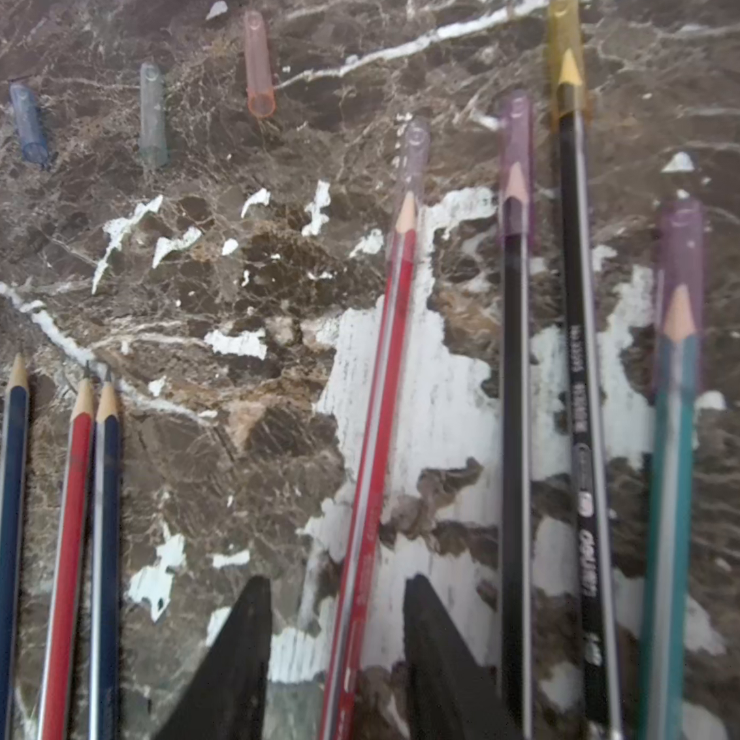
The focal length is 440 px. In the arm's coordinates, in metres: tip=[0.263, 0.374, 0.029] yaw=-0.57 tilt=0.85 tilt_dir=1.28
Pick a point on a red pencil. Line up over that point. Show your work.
Red pencil: at (60, 643)
Going straight down, the gripper lands at: (352, 590)
Gap right in the image ≈ -0.085 m
Gap up in the image ≈ -0.017 m
Image right, in the arm's axes = (cos(yaw), sin(yaw)) = (cos(-0.57), sin(-0.57)) = (0.842, -0.540)
Image up, in the arm's axes = (-sin(yaw), cos(yaw)) = (0.540, 0.842)
Move = gap right * image right + gap up * image up = -0.085 * (0.842, -0.540) + (-0.017) * (0.540, 0.842) = (-0.081, 0.032) m
Target = tip + move = (0.263, 0.374) + (-0.081, 0.032) = (0.182, 0.406) m
Distance to move = sqrt((-0.081)^2 + 0.032^2) = 0.087 m
Lined up to begin with (within 0.02 m)? 0.087 >= 0.02, so no
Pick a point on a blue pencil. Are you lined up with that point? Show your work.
Blue pencil: at (4, 586)
Going straight down, the gripper lands at: (352, 590)
Gap right in the image ≈ -0.111 m
Gap up in the image ≈ -0.005 m
Image right, in the arm's axes = (cos(yaw), sin(yaw)) = (cos(-0.57), sin(-0.57)) = (0.842, -0.540)
Image up, in the arm's axes = (-sin(yaw), cos(yaw)) = (0.540, 0.842)
Move = gap right * image right + gap up * image up = -0.111 * (0.842, -0.540) + (-0.005) * (0.540, 0.842) = (-0.096, 0.056) m
Target = tip + move = (0.263, 0.374) + (-0.096, 0.056) = (0.167, 0.430) m
Distance to move = sqrt((-0.096)^2 + 0.056^2) = 0.111 m
Lined up (within 0.02 m)? 0.111 >= 0.02, so no
